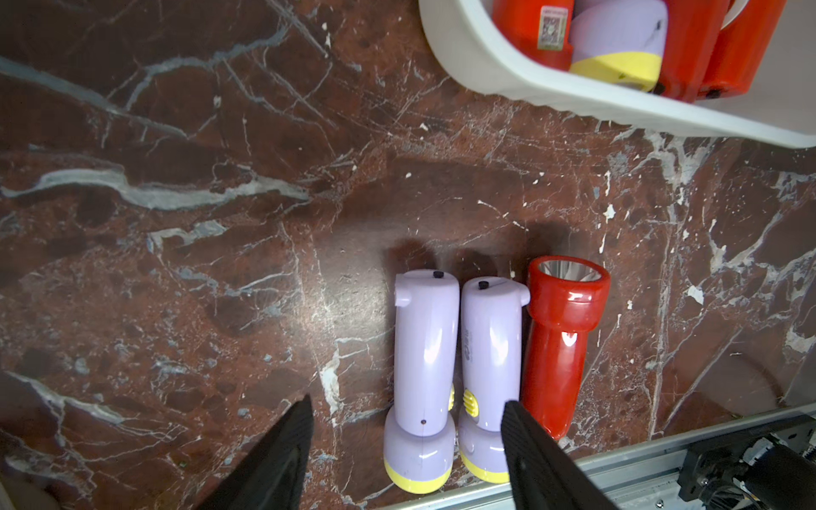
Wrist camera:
Query: Which way is the outer lilac flashlight at column 426, row 354, left or right of the gripper jaws?
Result: Right
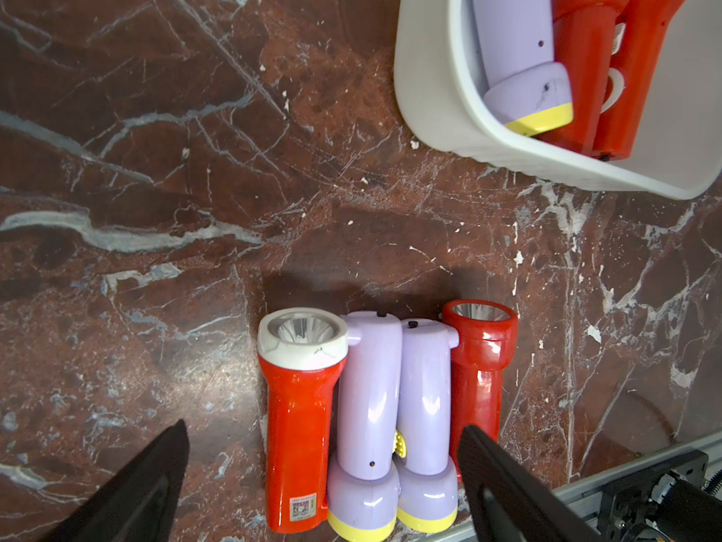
Query: Which way is the small white sticker at column 302, row 508, left or right of the gripper jaws?
Result: Left
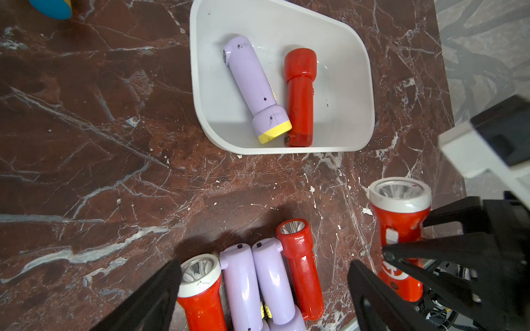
Query: Which way is the white tub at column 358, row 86, left or right of the gripper jaws?
Result: Right
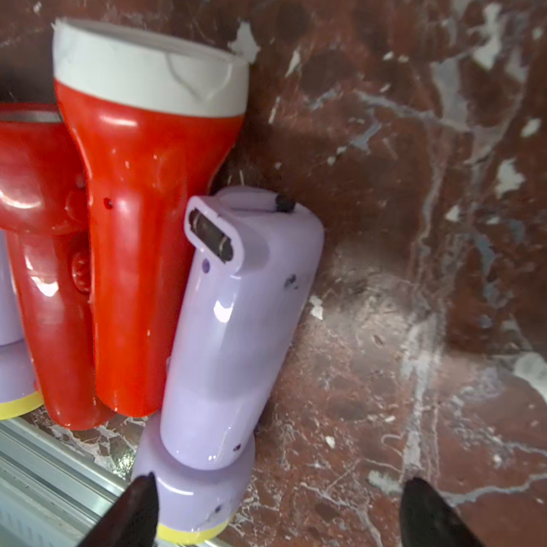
Query: Which way is the end purple torch at column 239, row 311, left or right of the gripper jaws?
Result: Left
